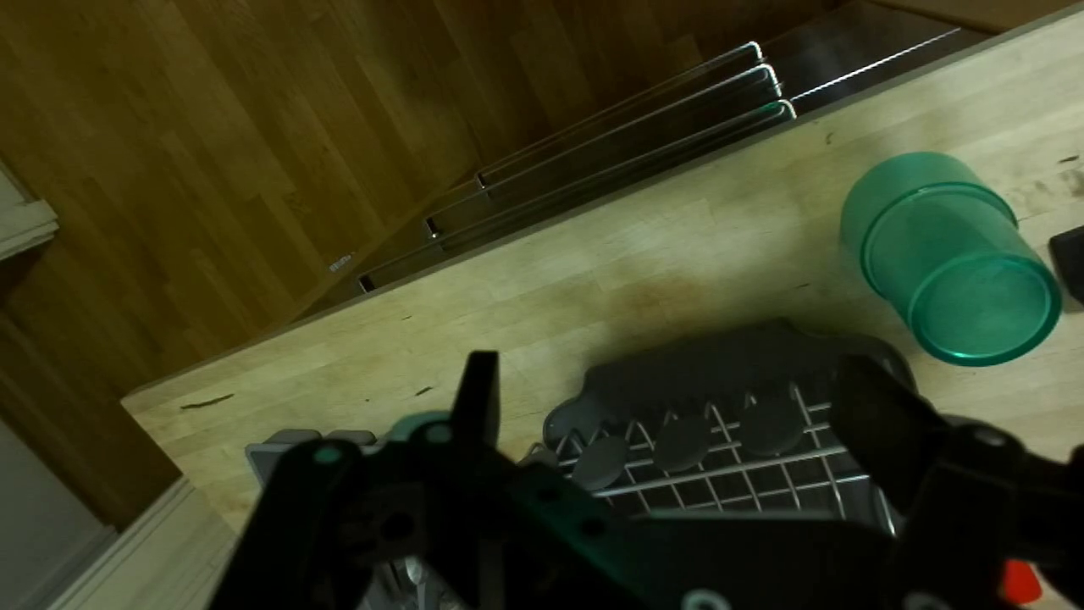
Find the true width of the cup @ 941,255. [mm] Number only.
86
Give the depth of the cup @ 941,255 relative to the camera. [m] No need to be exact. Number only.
0.32
